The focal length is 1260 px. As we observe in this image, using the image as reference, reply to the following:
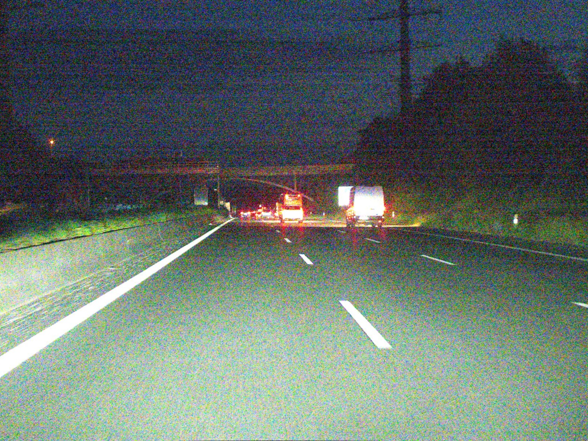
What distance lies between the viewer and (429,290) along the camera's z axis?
73.9 feet

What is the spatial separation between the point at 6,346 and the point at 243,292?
8.46 metres

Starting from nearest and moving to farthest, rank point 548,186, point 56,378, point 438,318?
point 56,378 → point 438,318 → point 548,186

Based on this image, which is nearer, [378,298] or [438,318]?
[438,318]

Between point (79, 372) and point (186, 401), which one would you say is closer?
point (186, 401)

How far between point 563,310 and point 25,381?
9708 millimetres

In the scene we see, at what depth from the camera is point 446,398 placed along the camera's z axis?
33.2 feet

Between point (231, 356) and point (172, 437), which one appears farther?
point (231, 356)

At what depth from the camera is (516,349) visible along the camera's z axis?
1342cm

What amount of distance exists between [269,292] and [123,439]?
531 inches

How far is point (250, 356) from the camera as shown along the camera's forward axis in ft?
41.9

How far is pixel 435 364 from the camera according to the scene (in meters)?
12.2

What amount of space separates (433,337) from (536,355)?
6.18 ft

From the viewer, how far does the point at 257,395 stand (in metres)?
10.2

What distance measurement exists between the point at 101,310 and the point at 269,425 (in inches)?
376

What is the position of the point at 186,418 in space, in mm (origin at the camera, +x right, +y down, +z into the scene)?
(-776, 1428, 9128)

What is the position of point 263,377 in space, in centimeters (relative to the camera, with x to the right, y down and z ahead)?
(-27, 141, 1137)

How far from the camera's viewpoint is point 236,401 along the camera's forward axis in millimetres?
9890

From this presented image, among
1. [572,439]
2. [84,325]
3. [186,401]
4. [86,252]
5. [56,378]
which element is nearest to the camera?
[572,439]

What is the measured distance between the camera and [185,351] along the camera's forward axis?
1331 cm

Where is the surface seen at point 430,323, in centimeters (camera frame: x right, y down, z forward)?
(177, 133, 1634)

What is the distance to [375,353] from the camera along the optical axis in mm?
13044

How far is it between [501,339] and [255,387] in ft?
15.3
